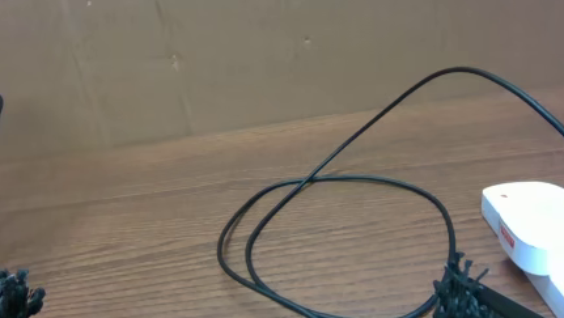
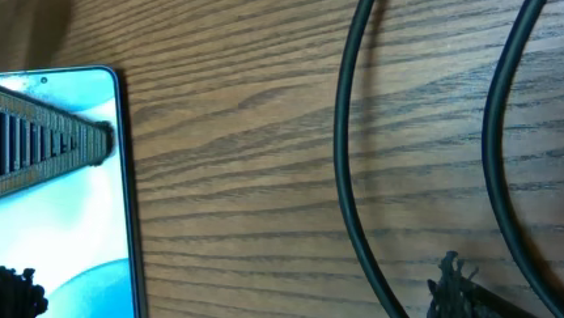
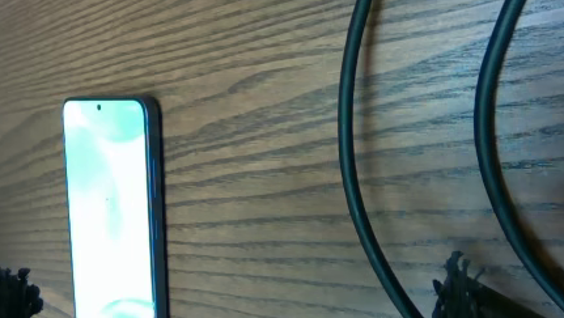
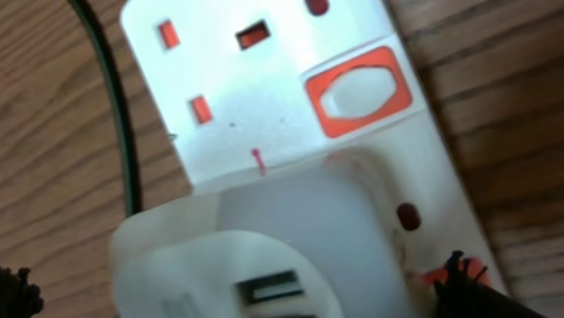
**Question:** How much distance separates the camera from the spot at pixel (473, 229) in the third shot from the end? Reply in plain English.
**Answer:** The spot at pixel (473, 229) in the third shot from the end appears at a camera distance of 5.5 in.

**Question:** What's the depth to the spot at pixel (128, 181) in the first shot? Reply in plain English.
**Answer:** The spot at pixel (128, 181) in the first shot is at a depth of 21.9 in.

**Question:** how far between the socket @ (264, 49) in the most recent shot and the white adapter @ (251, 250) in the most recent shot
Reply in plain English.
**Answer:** The socket @ (264, 49) in the most recent shot and the white adapter @ (251, 250) in the most recent shot are 2.0 in apart.

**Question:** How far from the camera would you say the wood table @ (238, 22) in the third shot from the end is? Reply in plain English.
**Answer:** The wood table @ (238, 22) in the third shot from the end lies at roughly 6.9 in from the camera.

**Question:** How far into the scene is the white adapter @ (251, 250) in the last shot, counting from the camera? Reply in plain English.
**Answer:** The white adapter @ (251, 250) in the last shot has a depth from the camera of 3.1 in.

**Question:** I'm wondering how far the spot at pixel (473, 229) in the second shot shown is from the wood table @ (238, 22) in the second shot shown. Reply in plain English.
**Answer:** The distance from the wood table @ (238, 22) in the second shot shown to the spot at pixel (473, 229) in the second shot shown is 4.6 in.

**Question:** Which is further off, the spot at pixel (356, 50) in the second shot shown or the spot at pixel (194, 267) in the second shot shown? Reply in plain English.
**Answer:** Seen from the camera, of the spot at pixel (356, 50) in the second shot shown and the spot at pixel (194, 267) in the second shot shown the further one is the spot at pixel (194, 267) in the second shot shown.

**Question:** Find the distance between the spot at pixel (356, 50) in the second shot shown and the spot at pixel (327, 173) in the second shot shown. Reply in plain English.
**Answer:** Measured point to point, the spot at pixel (356, 50) in the second shot shown and the spot at pixel (327, 173) in the second shot shown are 1.8 in apart.

